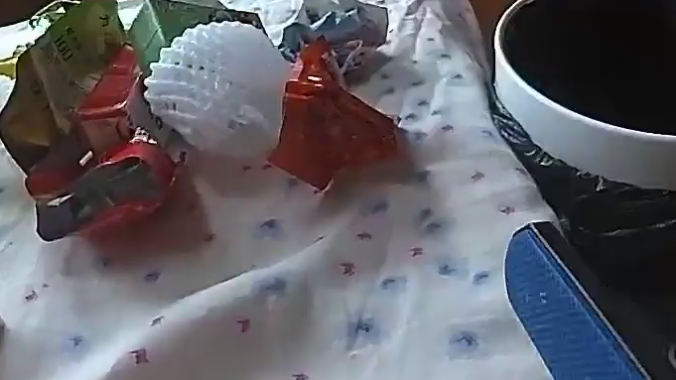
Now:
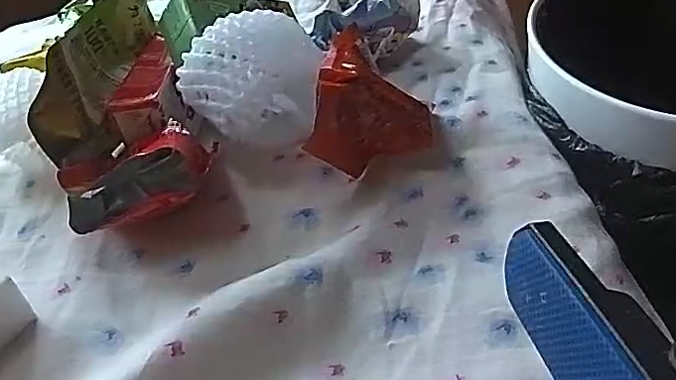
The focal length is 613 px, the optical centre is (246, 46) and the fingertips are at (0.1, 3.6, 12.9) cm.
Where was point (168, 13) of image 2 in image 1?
[137, 23]
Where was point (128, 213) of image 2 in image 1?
[96, 221]
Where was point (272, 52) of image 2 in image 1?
[240, 63]
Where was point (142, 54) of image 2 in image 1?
[112, 63]
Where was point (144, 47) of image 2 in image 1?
[114, 56]
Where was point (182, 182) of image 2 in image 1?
[149, 192]
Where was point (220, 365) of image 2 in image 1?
[184, 373]
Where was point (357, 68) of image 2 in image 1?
[324, 81]
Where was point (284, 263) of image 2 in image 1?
[249, 273]
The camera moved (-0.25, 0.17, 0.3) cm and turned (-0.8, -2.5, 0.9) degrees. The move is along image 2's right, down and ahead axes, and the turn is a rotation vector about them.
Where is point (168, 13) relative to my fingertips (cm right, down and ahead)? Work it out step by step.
In image 1: (137, 23)
Lens distortion: small
With the camera's turn undone = (137, 23) rotated by (0.8, 2.5, -0.9) degrees = (164, 16)
Parallax in x = 164 - 168 = -4 px, too small to triangulate
Estimated depth ≈ 35.4 cm
Right of the camera = (x - centre x) * depth / focal length = (168 - 246) * 35.4 / 613 = -4.5 cm
Down from the camera = (y - centre y) * depth / focal length = (13 - 46) * 35.4 / 613 = -1.9 cm
Offset = (right, down, depth) - fingertips = (-4.5, -1.9, 35.4) - (0.1, 3.6, 12.9) = (-4.6, -5.5, 22.5) cm
Would closing now pinch that exact spot? no
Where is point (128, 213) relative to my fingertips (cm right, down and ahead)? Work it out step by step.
In image 1: (96, 221)
Lens distortion: small
With the camera's turn undone = (96, 221) rotated by (0.8, 2.5, -0.9) degrees = (127, 212)
Parallax in x = 127 - 128 = -1 px, too small to triangulate
Estimated depth ≈ 26.5 cm
Right of the camera ≈ -5.3 cm
Down from the camera ≈ 7.5 cm
Offset = (right, down, depth) - fingertips = (-5.3, 7.5, 26.5) - (0.1, 3.6, 12.9) = (-5.4, 3.9, 13.6) cm
Would closing now pinch that exact spot? no
